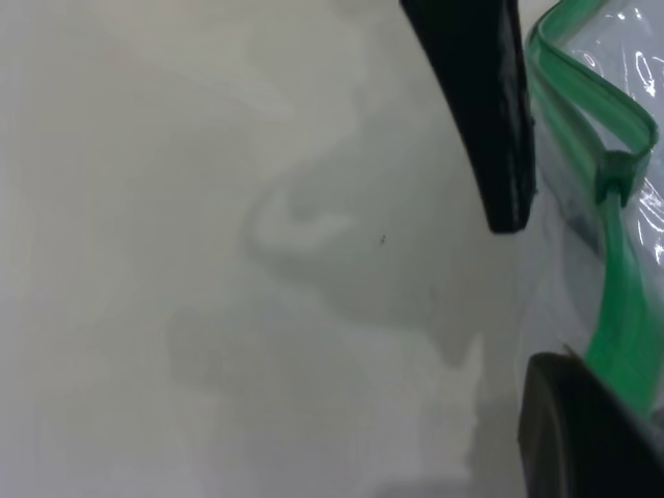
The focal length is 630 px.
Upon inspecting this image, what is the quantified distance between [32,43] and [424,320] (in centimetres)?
23.6

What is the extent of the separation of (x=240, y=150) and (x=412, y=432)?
13.7 cm

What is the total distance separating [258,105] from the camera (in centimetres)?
28.0

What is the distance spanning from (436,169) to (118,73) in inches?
6.15

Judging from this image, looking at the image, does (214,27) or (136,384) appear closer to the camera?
(136,384)

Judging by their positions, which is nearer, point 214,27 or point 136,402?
point 136,402

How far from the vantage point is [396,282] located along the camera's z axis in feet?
0.79

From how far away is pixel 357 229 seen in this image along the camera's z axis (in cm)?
25.0

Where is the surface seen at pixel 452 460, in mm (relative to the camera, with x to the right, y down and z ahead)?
(37, 67, 209)

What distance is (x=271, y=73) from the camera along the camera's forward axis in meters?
0.29

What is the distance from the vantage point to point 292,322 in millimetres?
238

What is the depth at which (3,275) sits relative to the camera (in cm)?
25.9

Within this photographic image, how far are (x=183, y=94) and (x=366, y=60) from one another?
84mm

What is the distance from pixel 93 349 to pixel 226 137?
103 millimetres

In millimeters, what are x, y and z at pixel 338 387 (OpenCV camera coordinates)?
(0, 47, 225)

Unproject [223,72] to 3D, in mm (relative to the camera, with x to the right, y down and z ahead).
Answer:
(-52, -84, 290)

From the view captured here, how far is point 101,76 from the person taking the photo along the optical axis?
299mm

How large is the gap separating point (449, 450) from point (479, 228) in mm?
83

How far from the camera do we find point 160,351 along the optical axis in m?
0.24

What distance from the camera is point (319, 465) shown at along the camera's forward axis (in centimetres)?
21.1
